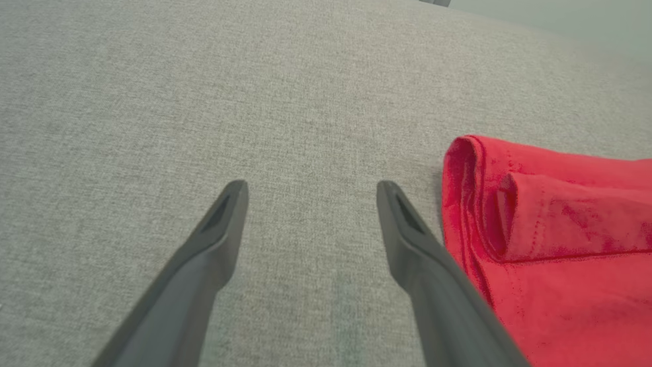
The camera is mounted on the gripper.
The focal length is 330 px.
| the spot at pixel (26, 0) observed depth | 23.0 centimetres. |
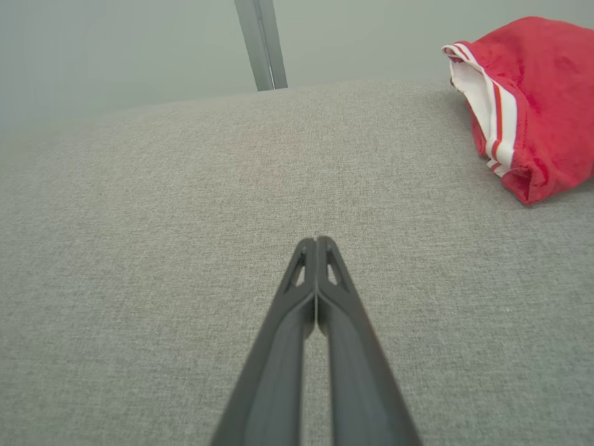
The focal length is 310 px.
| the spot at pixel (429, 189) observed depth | 20.7 centimetres. |
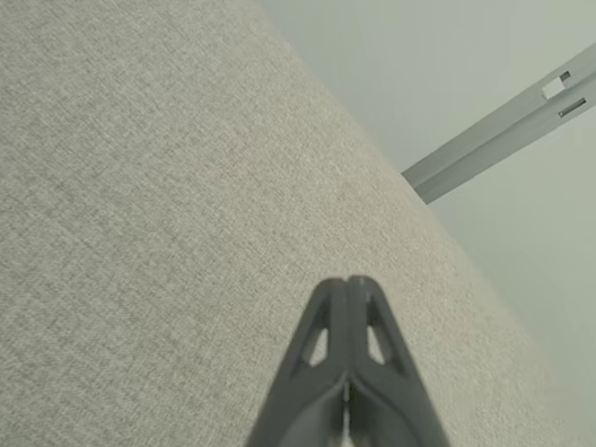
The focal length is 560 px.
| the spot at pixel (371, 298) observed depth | 9.4 centimetres. |
